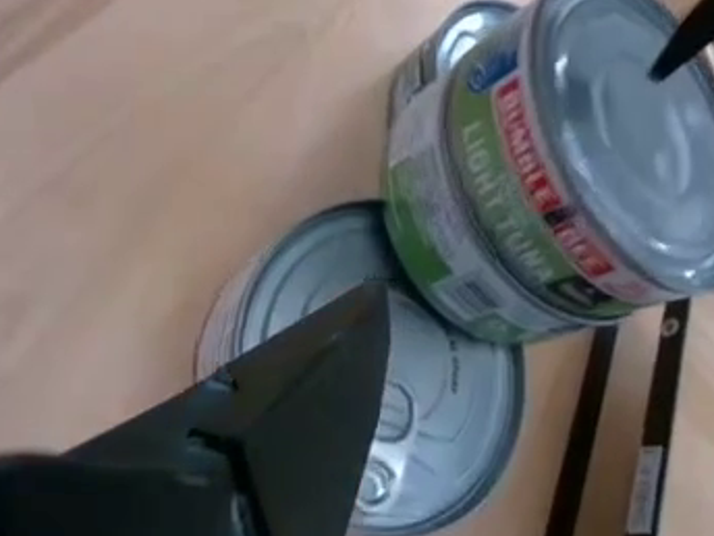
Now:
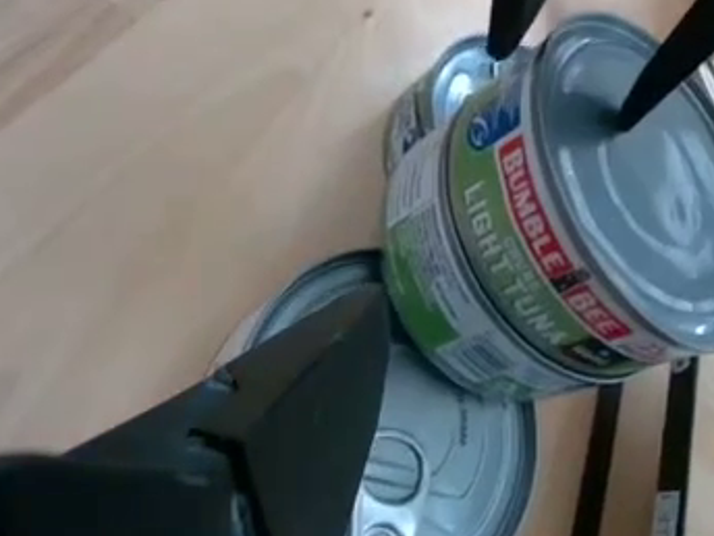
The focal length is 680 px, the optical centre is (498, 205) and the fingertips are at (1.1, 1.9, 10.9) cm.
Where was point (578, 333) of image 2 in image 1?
[565, 270]
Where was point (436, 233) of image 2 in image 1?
[435, 172]
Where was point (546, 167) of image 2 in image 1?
[541, 110]
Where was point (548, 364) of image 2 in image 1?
[538, 303]
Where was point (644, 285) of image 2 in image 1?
[631, 226]
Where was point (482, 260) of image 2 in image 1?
[478, 197]
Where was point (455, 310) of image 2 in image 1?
[450, 247]
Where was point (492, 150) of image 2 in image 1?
[490, 92]
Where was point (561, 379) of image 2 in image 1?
[550, 319]
